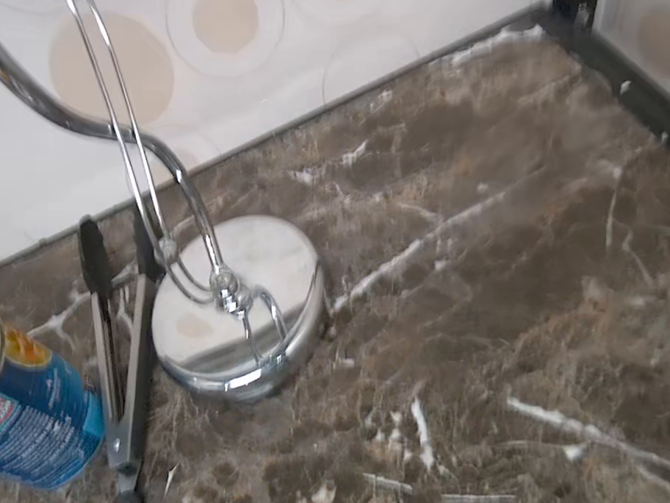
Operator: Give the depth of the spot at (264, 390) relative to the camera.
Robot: 13.4 inches.
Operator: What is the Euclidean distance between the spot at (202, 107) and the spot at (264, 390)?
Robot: 11.2 inches.
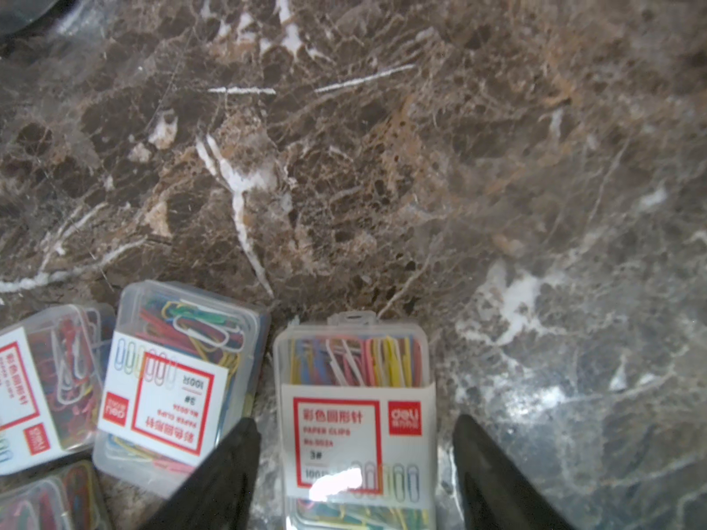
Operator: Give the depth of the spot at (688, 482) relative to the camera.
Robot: 4.0 inches.
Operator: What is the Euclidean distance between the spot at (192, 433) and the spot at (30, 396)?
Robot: 2.8 inches.
